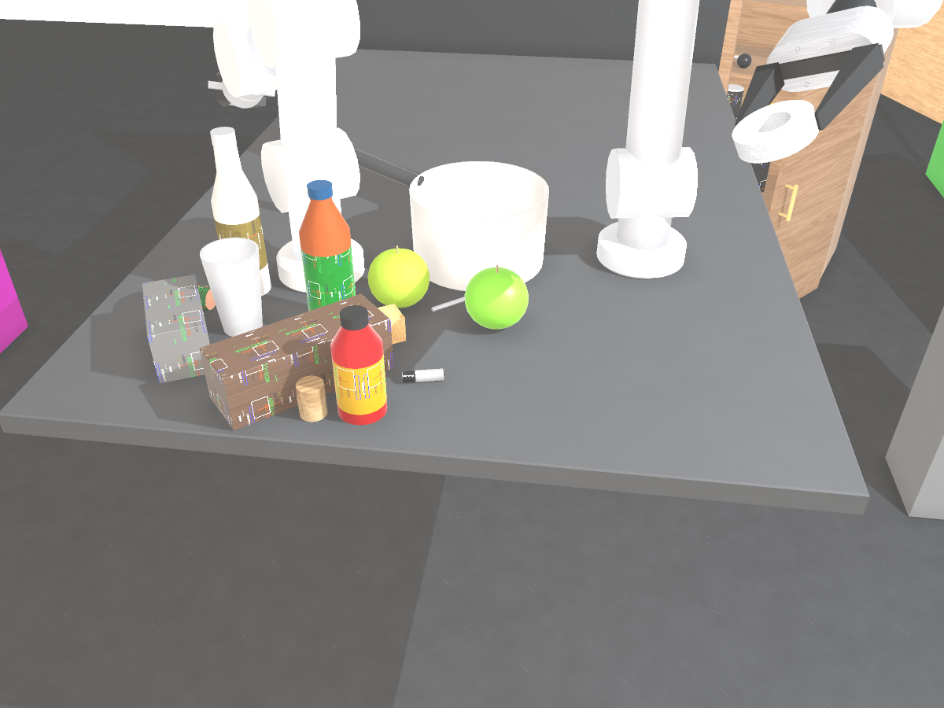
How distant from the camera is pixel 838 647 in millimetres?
1637

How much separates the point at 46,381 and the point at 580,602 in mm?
1131

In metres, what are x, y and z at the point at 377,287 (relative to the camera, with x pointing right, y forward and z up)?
(-0.126, 1.110, 0.088)

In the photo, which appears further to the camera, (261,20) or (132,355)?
(132,355)

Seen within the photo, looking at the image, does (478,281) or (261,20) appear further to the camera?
(478,281)

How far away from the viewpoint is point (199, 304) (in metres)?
1.022

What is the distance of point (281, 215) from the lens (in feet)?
4.533

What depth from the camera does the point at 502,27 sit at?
6.932 ft

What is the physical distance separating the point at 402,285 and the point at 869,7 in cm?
61.0

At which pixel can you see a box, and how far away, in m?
[279,360], 0.925 m

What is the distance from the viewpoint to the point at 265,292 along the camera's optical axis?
3.860 feet

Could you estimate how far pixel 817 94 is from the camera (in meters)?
2.188

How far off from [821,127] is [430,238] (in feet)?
1.862

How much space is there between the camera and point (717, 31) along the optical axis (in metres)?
2.051

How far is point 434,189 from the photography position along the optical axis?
1.273m

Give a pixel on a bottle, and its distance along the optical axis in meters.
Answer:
(359,368), 0.900 meters

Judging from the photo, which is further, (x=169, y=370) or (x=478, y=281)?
(x=478, y=281)

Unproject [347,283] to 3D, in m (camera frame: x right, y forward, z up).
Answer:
(-0.158, 1.056, 0.089)

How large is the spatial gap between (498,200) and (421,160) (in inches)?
13.02
